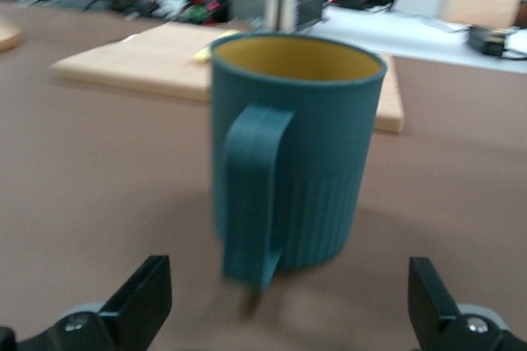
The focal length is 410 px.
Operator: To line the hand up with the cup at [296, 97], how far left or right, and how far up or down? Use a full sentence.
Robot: To face the cup head-on, the hand should translate 0.4 cm to the right and 7.4 cm up.
